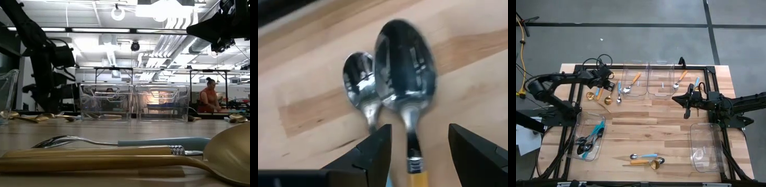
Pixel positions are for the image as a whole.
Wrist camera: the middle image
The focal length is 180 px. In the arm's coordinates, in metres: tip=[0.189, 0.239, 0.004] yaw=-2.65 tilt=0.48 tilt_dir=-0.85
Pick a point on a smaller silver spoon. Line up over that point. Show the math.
Smaller silver spoon: at (360, 77)
Where the gripper would land: (422, 131)
Offset right in the picture: about -0.040 m
Offset up in the picture: about 0.035 m
Picture right, in the arm's axes = (cos(yaw), sin(yaw)) = (cos(-2.65), sin(-2.65)) = (-0.882, -0.472)
Picture up, in the arm's axes = (-sin(yaw), cos(yaw)) = (0.472, -0.882)
Move = offset right * picture right + offset up * picture up = -0.040 * (-0.882, -0.472) + 0.035 * (0.472, -0.882) = (0.052, -0.012) m
New position = tip + move = (0.189, 0.239) + (0.052, -0.012) = (0.241, 0.227) m
Length of the move = sqrt(0.052^2 + (-0.012)^2) = 0.053 m
Lined up to begin with (within 0.02 m)? 0.053 >= 0.02, so no
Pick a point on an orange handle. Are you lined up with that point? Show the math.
Orange handle: at (418, 186)
Where the gripper would land: (422, 131)
Offset right in the picture: about -0.002 m
Offset up in the picture: about -0.032 m
Picture right, in the arm's axes = (cos(yaw), sin(yaw)) = (cos(-2.65), sin(-2.65)) = (-0.882, -0.472)
Picture up, in the arm's axes = (-sin(yaw), cos(yaw)) = (0.472, -0.882)
Move = offset right * picture right + offset up * picture up = -0.002 * (-0.882, -0.472) + (-0.032) * (0.472, -0.882) = (-0.013, 0.029) m
New position = tip + move = (0.189, 0.239) + (-0.013, 0.029) = (0.176, 0.268) m
Length of the move = sqrt((-0.013)^2 + 0.029^2) = 0.032 m
Lined up (within 0.02 m)? 0.032 >= 0.02, so no
